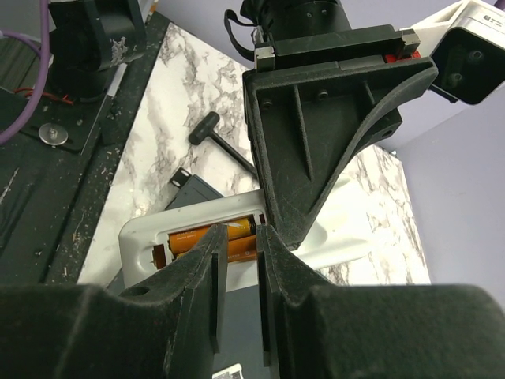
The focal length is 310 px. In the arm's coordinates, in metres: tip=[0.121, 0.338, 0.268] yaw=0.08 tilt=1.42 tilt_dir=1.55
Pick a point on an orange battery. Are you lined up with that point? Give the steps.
Orange battery: pixel (241, 228)
Spot straight below the gripper: (234, 236)
Error right in the picture ≈ 0.003 m
Error up in the picture ≈ 0.005 m
Picture right, in the arm's axes = (cos(yaw), sin(yaw)) = (cos(0.08), sin(0.08)) = (0.997, 0.080)
Picture up, in the arm's axes = (-sin(yaw), cos(yaw)) = (-0.080, 0.997)
Move = error right · picture right + error up · picture up = 0.003 · (0.997, 0.080) + 0.005 · (-0.080, 0.997) = (0.003, 0.005) m
Target = tip + move = (0.121, 0.338) + (0.003, 0.005) = (0.124, 0.343) m
Distance to move = √(0.003² + 0.005²) = 0.006 m
Lined up (within 0.02 m)? 0.006 < 0.02, so yes
